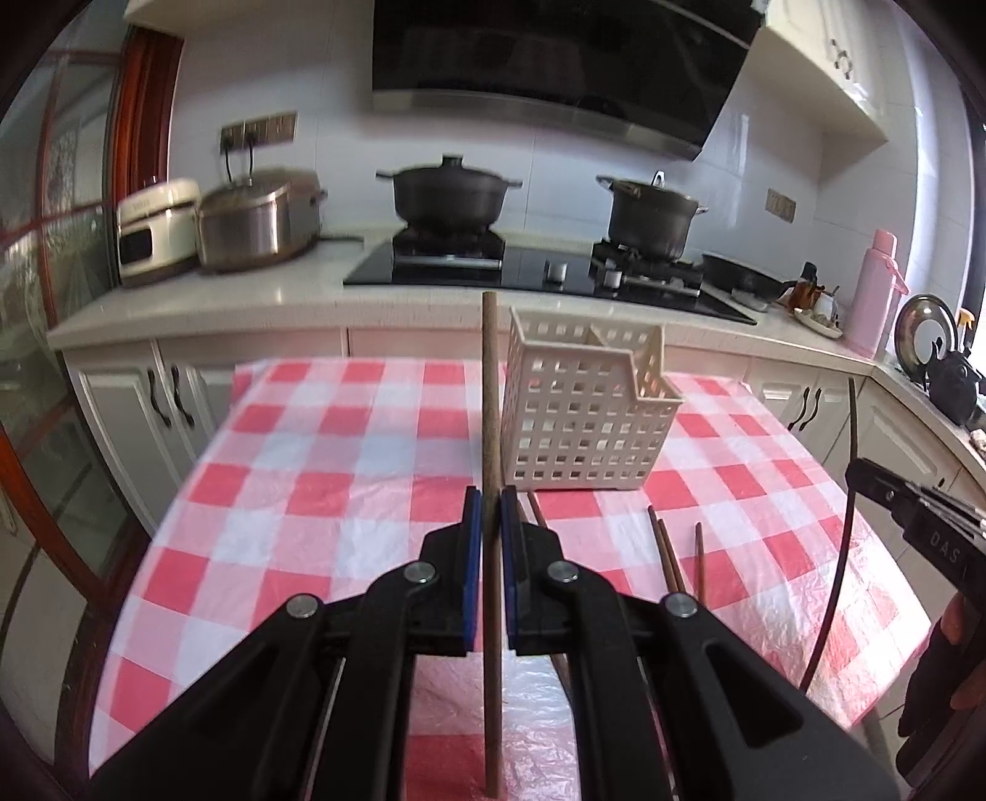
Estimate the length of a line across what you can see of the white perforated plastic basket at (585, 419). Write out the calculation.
Real size ≈ 16.0 cm
Edge pixels: (585, 489), (599, 317)
Apparent size = √((599 − 585)² + (489 − 317)²) = 173 px
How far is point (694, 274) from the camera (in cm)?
73.1
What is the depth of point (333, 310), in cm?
48.0
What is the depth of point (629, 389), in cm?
28.5
